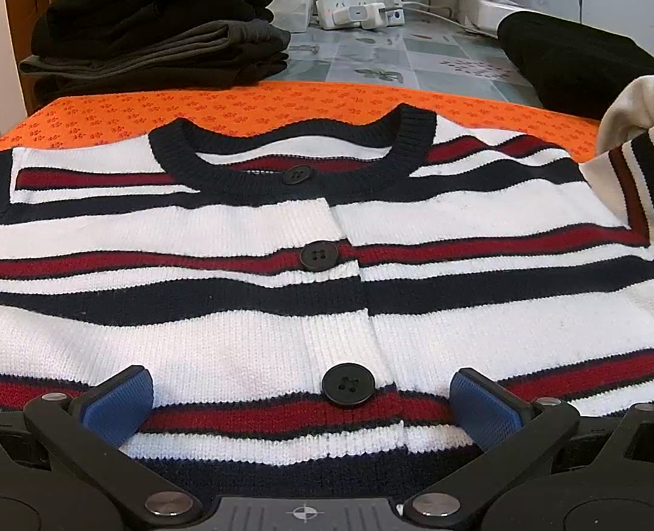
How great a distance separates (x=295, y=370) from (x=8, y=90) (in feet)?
9.71

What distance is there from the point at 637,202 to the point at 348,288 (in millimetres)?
206

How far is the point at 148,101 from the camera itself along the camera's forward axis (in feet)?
1.28

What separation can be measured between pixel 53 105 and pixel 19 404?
390 millimetres

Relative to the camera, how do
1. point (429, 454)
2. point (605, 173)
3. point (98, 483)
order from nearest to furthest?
point (98, 483), point (429, 454), point (605, 173)

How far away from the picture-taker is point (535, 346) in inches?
6.66

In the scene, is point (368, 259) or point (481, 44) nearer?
point (368, 259)

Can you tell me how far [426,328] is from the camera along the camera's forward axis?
174 millimetres

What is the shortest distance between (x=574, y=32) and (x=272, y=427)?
62.0 cm

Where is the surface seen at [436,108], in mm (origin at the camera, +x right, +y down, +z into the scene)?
(103, -146, 400)

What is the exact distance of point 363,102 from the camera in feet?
1.29

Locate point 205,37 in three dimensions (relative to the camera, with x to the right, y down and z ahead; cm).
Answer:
(-11.4, -21.8, 38.6)

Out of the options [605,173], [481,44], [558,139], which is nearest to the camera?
[605,173]

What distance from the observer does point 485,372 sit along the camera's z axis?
159mm

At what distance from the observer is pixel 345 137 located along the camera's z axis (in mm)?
296

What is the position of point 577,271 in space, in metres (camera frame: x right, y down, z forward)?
(0.128, 0.003, 0.207)

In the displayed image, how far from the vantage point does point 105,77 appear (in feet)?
1.35

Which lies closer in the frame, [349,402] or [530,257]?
[349,402]

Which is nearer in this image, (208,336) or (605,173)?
(208,336)

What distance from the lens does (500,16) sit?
25.65 inches

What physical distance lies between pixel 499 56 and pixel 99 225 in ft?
2.12

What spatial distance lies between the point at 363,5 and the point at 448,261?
68.3cm

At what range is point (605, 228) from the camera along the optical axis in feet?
0.75
